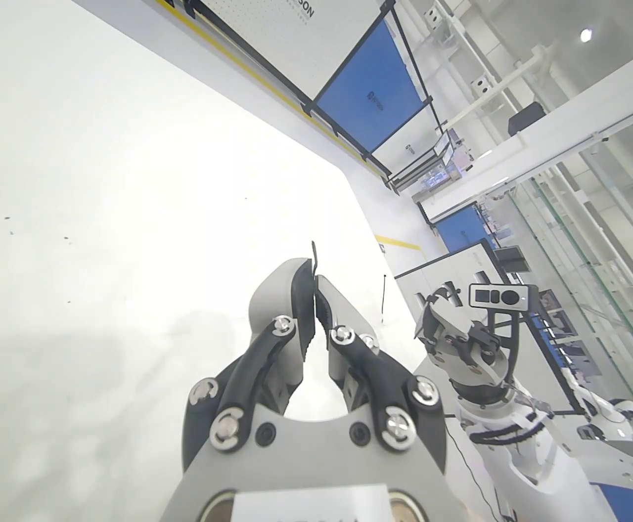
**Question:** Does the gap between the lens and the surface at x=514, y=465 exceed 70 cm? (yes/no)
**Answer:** no

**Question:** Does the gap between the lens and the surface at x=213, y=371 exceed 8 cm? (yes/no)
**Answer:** yes

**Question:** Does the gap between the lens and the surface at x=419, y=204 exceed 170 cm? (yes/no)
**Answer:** yes

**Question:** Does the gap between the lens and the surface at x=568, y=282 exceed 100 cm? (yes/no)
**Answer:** yes

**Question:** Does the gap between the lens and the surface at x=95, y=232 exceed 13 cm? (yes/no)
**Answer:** yes

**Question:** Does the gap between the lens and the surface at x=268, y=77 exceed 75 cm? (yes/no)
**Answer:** yes

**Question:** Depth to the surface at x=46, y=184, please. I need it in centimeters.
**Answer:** 15.6 cm

